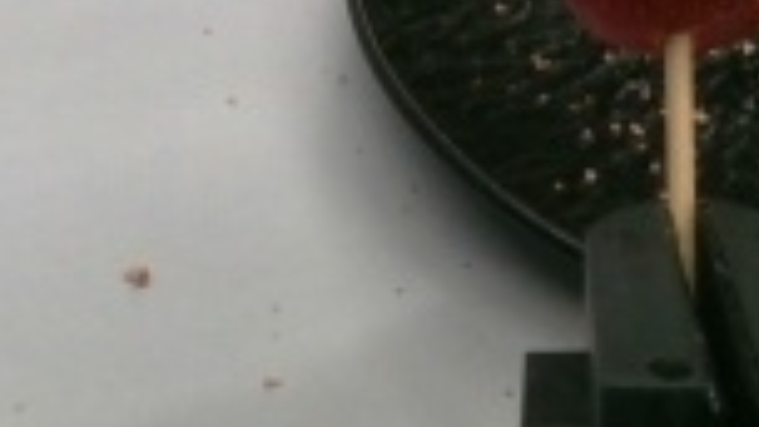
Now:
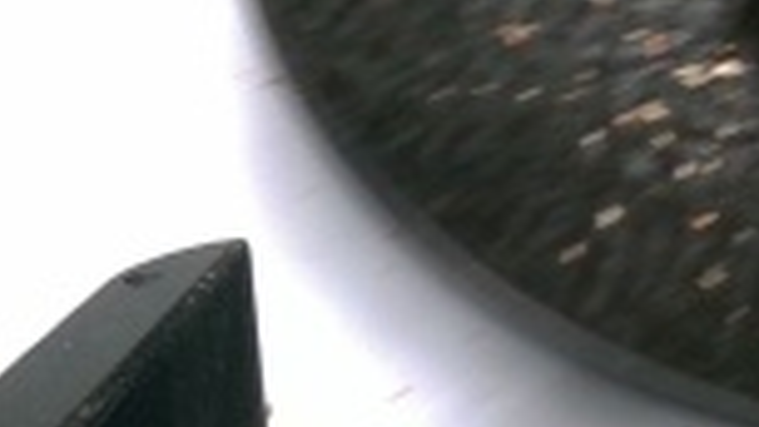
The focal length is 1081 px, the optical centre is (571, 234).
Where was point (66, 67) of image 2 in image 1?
[192, 44]
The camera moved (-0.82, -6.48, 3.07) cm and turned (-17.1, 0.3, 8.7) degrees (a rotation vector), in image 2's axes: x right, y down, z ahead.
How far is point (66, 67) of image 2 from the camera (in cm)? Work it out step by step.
In image 1: (192, 44)
Lens distortion: small
Without the rotation = (192, 44) rotated by (17.1, -0.3, -8.7) degrees = (96, -248)
Disparity in y = -248 - 67 = -315 px
Pixels from centre = -248 - 234 = -482 px
Depth = (focal length * move down - pixels from centre * move ahead) / disparity = (1081 * (-6.48) - (-482) * 3.07) / (-315) = (-7004.88 - (-1479.74)) / (-315) = -5525.14 / (-315) = 17.5 cm
